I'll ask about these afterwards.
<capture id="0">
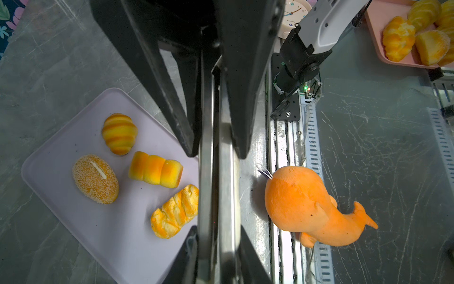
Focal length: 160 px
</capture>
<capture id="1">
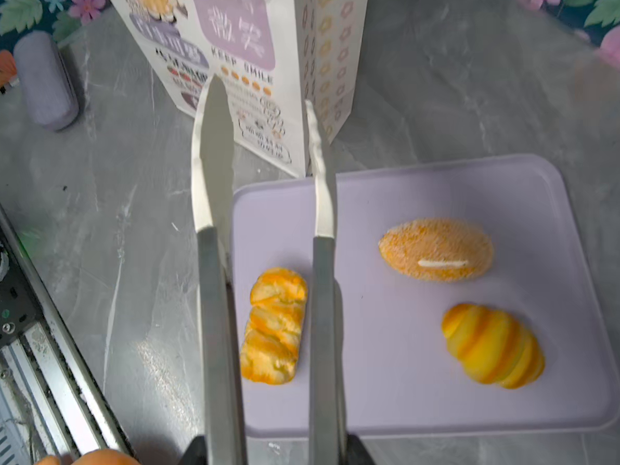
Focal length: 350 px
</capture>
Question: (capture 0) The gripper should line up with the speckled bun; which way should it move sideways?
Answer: Left.

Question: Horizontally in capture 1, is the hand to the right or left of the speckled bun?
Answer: Left.

